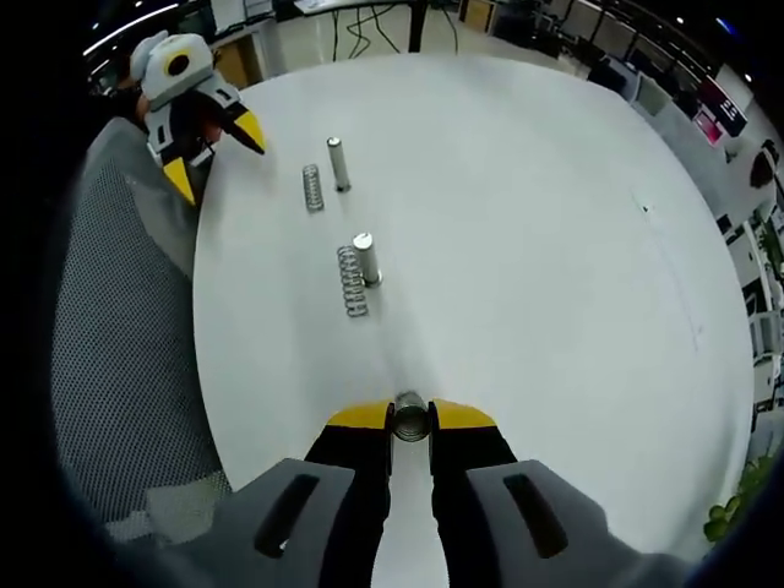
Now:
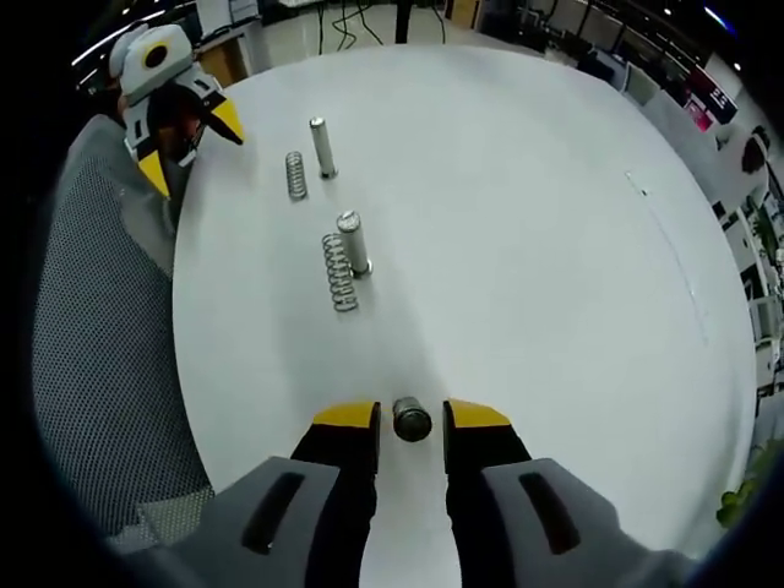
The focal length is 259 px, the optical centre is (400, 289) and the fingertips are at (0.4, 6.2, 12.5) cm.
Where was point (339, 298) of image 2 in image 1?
[351, 305]
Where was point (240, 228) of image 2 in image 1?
[259, 234]
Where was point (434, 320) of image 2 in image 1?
[436, 328]
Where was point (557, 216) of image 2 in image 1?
[558, 231]
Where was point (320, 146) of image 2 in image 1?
[336, 162]
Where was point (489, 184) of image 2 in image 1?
[493, 199]
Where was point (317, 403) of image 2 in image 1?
[331, 404]
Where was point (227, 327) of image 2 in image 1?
[246, 329]
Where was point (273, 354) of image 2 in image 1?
[290, 355]
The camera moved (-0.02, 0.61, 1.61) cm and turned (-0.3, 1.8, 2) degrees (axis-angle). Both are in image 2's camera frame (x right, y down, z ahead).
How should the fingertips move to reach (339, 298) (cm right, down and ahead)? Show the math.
Match in image 1: (351, 305)
Lens distortion: small
Corrected for the turn = (351, 305) rotated by (0.3, -1.8, -2) degrees = (343, 306)
Parallax in y = 306 - 298 = 8 px, too small to triangulate
Depth ≈ 16.7 cm
Right of the camera = (x - centre x) · depth / focal length = (339 - 400) · 16.7 / 259 = -3.9 cm
Down from the camera = (y - centre y) · depth / focal length = (298 - 289) · 16.7 / 259 = 0.6 cm
From the fingertips = (right, down, depth) - fingertips = (-3.9, 0.6, 16.7) - (0.4, 6.2, 12.5) = (-4.3, -5.6, 4.2) cm
Between the fingers? no
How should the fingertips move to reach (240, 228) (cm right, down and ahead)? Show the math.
Match in image 1: (259, 234)
Lens distortion: too large to triangulate
Depth ≈ 18.5 cm
Right of the camera ≈ -13.5 cm
Down from the camera ≈ -5.2 cm
From the fingertips = (right, down, depth) - fingertips = (-13.5, -5.2, 18.5) - (0.4, 6.2, 12.5) = (-13.9, -11.4, 6.0) cm
Between the fingers? no
